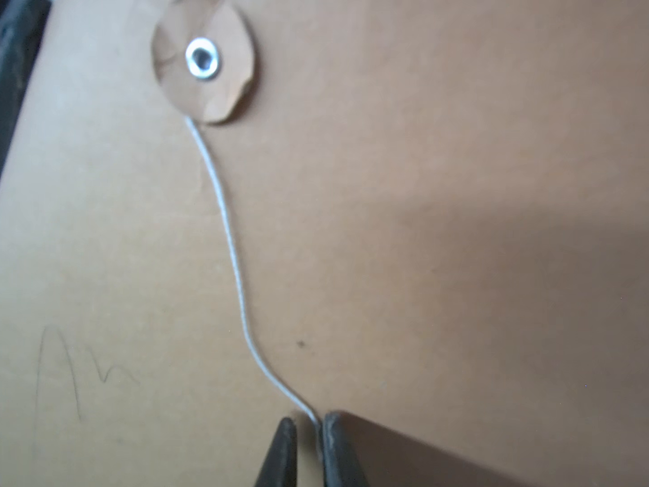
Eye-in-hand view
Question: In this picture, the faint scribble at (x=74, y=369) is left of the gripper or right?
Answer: left

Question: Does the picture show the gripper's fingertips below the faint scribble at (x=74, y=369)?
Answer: yes

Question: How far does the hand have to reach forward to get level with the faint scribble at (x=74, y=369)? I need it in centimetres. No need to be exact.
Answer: 3

